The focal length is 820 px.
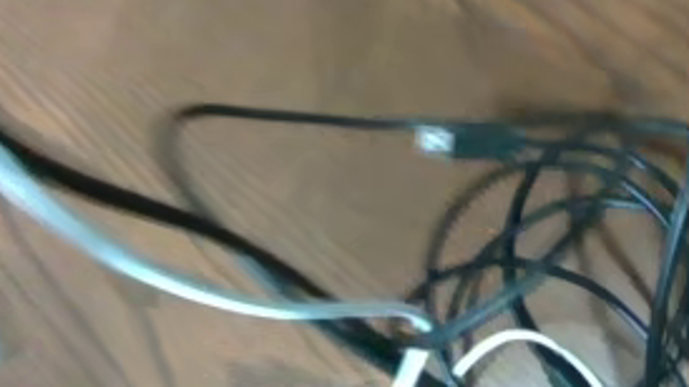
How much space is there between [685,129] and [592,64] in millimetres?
55

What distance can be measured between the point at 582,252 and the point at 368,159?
12.4 centimetres

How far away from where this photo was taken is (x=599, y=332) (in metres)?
0.333

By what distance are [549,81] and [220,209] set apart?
0.637ft

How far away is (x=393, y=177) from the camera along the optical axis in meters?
0.407

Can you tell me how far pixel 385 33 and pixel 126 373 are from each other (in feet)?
0.756

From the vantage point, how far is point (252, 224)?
44.9 cm

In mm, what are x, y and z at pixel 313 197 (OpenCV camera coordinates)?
(-14, 2, 432)

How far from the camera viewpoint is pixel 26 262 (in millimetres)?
538

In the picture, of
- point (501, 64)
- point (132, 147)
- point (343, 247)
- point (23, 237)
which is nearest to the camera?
point (501, 64)

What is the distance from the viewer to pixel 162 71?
0.513 m

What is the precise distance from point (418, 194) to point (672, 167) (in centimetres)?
12.3

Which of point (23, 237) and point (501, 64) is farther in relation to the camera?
point (23, 237)

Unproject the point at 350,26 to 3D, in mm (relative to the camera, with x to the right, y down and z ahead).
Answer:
(5, -89, 443)

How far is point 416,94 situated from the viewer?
0.411 meters

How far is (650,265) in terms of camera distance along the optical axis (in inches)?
12.84

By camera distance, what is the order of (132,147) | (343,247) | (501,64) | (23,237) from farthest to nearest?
(23,237), (132,147), (343,247), (501,64)

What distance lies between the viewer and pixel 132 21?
1.760 feet

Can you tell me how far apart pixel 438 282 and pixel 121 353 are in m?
0.195

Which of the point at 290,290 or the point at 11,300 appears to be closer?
the point at 290,290

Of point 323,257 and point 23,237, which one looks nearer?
point 323,257

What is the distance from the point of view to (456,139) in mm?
392

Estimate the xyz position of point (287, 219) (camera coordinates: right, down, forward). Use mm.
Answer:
(-27, 14, 437)
